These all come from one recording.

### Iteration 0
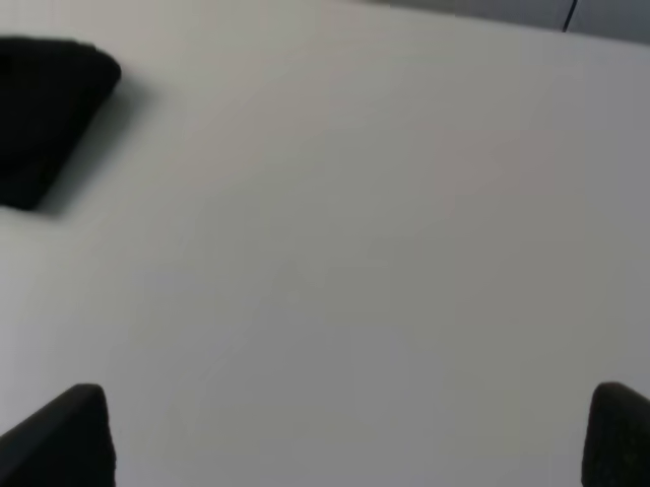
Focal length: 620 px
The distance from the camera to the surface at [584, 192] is 0.52 metres.
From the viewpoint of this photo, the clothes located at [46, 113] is 0.52 metres away.
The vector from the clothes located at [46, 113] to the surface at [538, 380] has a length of 0.44 metres.

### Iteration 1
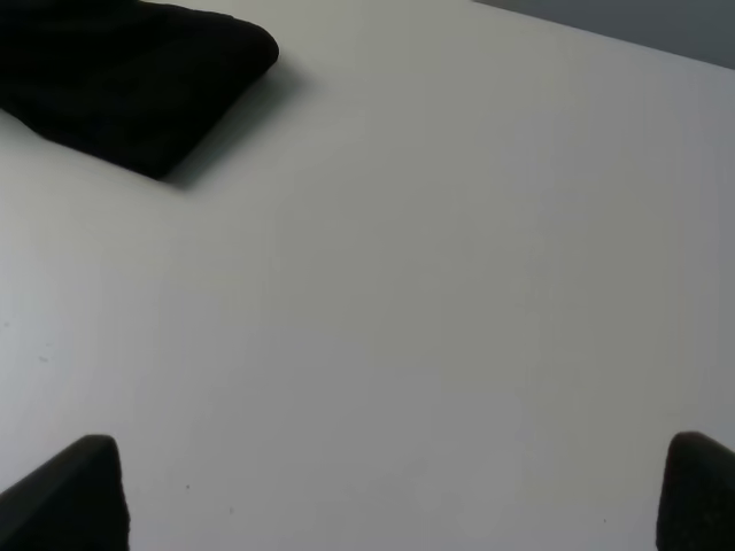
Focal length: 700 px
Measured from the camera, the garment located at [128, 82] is 0.53 metres away.
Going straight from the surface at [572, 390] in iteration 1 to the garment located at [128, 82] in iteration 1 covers 0.39 metres.
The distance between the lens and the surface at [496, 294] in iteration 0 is 0.46 metres.
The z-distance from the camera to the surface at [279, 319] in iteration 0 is 0.44 metres.
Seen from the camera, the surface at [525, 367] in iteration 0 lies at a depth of 0.43 metres.
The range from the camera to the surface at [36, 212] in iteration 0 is 0.49 metres.
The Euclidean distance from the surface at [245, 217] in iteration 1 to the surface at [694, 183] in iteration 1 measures 0.33 metres.
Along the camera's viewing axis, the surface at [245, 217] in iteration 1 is 0.47 metres out.
